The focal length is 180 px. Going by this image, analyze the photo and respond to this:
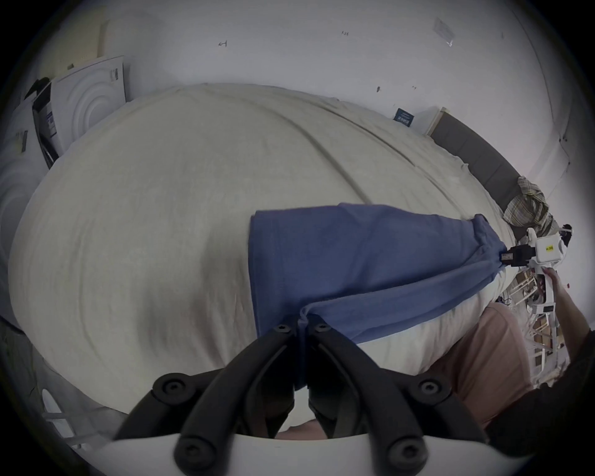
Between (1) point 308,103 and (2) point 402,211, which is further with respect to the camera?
(1) point 308,103

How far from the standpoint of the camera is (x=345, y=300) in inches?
5.08

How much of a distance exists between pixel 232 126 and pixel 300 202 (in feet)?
0.757

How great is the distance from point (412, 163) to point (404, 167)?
0.075 meters

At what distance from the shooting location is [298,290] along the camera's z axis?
0.140 meters

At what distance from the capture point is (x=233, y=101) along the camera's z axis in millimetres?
388

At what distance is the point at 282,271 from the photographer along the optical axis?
0.477 feet

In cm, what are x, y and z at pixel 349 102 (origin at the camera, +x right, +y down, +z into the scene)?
(31.1, -82.9, 84.1)

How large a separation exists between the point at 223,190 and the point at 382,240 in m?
0.189

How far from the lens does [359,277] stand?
0.513 feet

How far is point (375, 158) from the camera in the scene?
33.6cm

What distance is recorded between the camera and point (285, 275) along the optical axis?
14.4 cm

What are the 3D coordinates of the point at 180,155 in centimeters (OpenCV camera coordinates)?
(-17.3, -12.3, 20.5)

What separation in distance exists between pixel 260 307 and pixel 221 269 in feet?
0.151

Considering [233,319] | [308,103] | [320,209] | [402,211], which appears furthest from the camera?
[308,103]

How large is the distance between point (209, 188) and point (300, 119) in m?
0.317

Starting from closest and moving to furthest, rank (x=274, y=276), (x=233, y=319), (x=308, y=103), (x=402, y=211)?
(x=233, y=319) < (x=274, y=276) < (x=402, y=211) < (x=308, y=103)

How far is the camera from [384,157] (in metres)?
0.357

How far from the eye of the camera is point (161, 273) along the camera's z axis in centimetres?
12.1

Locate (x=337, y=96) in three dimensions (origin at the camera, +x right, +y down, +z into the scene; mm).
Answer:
(243, -886, 852)

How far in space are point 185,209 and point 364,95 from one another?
1.265 m

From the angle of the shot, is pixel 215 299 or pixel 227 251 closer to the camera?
pixel 215 299

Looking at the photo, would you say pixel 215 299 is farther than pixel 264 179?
No
